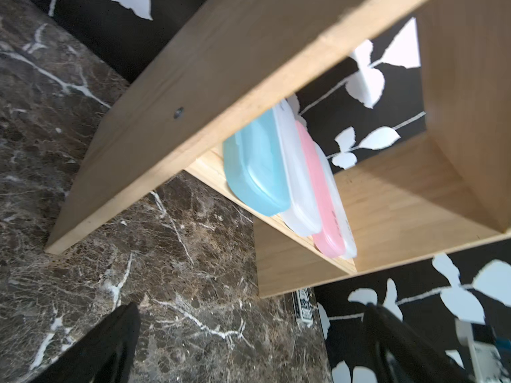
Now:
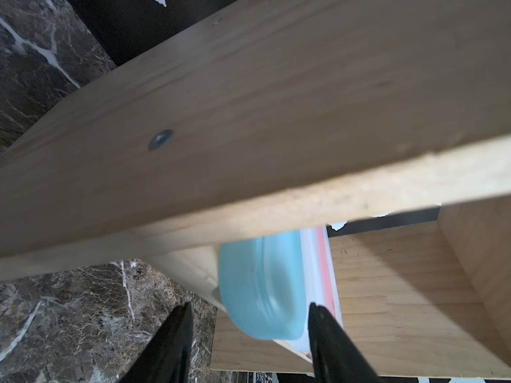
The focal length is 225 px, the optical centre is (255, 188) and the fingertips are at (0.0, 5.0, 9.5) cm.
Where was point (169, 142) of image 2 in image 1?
[184, 111]
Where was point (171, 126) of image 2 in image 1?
[181, 105]
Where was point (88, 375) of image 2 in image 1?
[173, 297]
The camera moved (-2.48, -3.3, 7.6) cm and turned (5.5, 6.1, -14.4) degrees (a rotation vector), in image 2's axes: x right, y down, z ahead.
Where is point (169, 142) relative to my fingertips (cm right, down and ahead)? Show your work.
Match in image 1: (184, 111)
Lens distortion: small, but non-square pixels can throw off triangulation
Depth ≈ 7.7 cm
Right of the camera = (x - centre x) * depth / focal length = (169 - 255) * 7.7 / 225 = -2.9 cm
Down from the camera = (y - centre y) * depth / focal length = (142 - 188) * 7.7 / 225 = -1.6 cm
Offset = (right, down, depth) - fingertips = (-2.9, -1.6, 7.7) - (0.0, 5.0, 9.5) = (-2.9, -6.6, -1.8) cm
Between the fingers? no
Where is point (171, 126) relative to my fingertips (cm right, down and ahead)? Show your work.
Match in image 1: (181, 105)
Lens distortion: small, but non-square pixels can throw off triangulation
Depth ≈ 8.4 cm
Right of the camera = (x - centre x) * depth / focal length = (171 - 255) * 8.4 / 225 = -3.1 cm
Down from the camera = (y - centre y) * depth / focal length = (126 - 188) * 8.4 / 225 = -2.3 cm
Offset = (right, down, depth) - fingertips = (-3.1, -2.3, 8.4) - (0.0, 5.0, 9.5) = (-3.1, -7.3, -1.1) cm
Between the fingers? no
